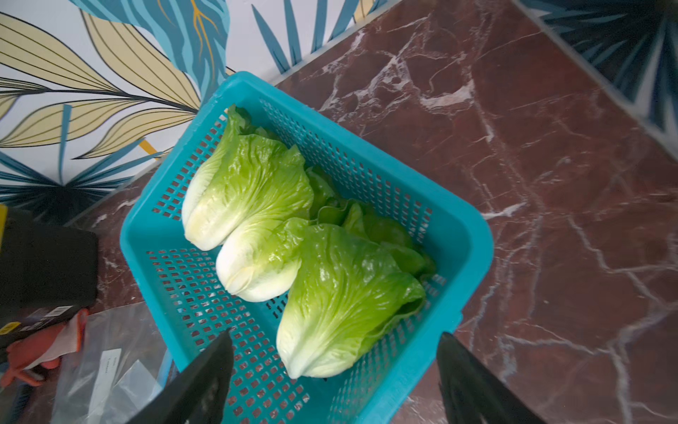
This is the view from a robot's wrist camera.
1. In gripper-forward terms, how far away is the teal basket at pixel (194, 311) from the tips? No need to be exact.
135 millimeters
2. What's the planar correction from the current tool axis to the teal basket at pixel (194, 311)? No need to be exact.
163 millimeters to the left, 136 millimeters down
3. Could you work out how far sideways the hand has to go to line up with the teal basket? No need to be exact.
163 millimeters to the left
